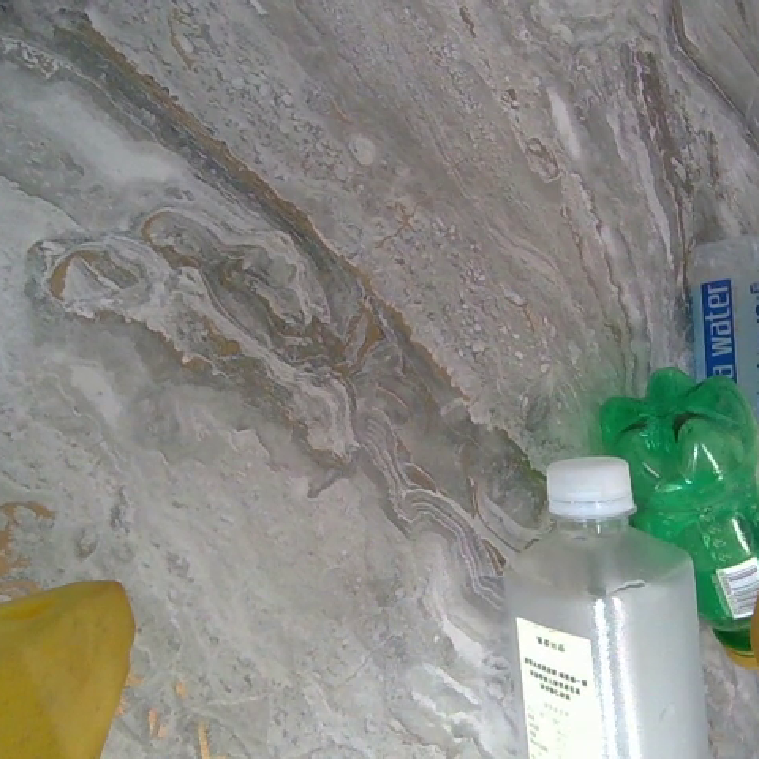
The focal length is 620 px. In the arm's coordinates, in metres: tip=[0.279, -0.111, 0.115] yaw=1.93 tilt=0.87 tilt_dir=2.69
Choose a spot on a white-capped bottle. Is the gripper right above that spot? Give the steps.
White-capped bottle: at (600, 593)
Going straight down, the gripper lands at: (201, 538)
Error right in the picture ≈ 0.111 m
Error up in the picture ≈ -0.023 m
Picture right, in the arm's axes = (cos(yaw), sin(yaw)) = (cos(1.93), sin(1.93)) = (-0.352, 0.936)
Picture up, in the arm's axes = (-sin(yaw), cos(yaw)) = (-0.936, -0.352)
Move = error right × picture right + error up × picture up = 0.111 × (-0.352, 0.936) + (-0.023) × (-0.936, -0.352) = (-0.018, 0.112) m
New position = tip + move = (0.279, -0.111) + (-0.018, 0.112) = (0.261, 0.001) m
Distance to move = √((-0.018)² + 0.112²) = 0.113 m
Lined up (within 0.02 m)? 0.113 ≥ 0.02, so no
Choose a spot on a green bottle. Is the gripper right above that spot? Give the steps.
Green bottle: at (691, 443)
Going straight down, the gripper lands at: (201, 538)
Error right in the picture ≈ 0.165 m
Error up in the picture ≈ 0.026 m
Picture right, in the arm's axes = (cos(yaw), sin(yaw)) = (cos(1.93), sin(1.93)) = (-0.352, 0.936)
Picture up, in the arm's axes = (-sin(yaw), cos(yaw)) = (-0.936, -0.352)
Move = error right × picture right + error up × picture up = 0.165 × (-0.352, 0.936) + 0.026 × (-0.936, -0.352) = (-0.082, 0.145) m
New position = tip + move = (0.279, -0.111) + (-0.082, 0.145) = (0.197, 0.034) m
Distance to move = √((-0.082)² + 0.145²) = 0.167 m
Lined up (within 0.02 m)? 0.167 ≥ 0.02, so no
